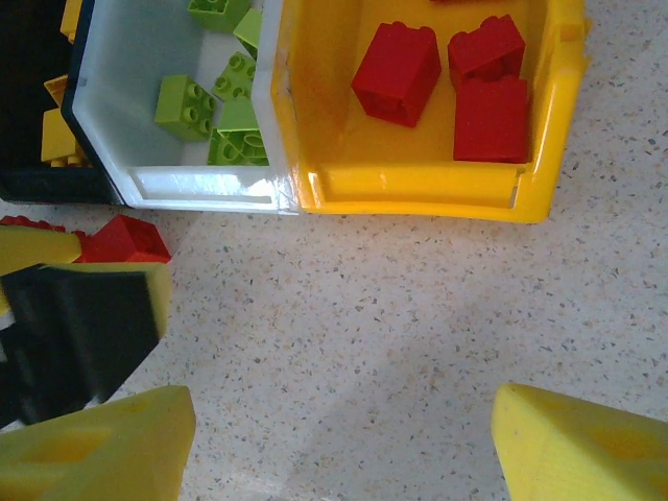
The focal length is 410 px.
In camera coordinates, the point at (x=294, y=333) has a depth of twenty-four centimetres.
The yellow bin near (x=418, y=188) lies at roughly nineteen centimetres from the camera.
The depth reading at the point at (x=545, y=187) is seventeen centimetres.
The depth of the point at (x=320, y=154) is twenty-one centimetres.
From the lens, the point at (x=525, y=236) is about twenty-one centimetres away.
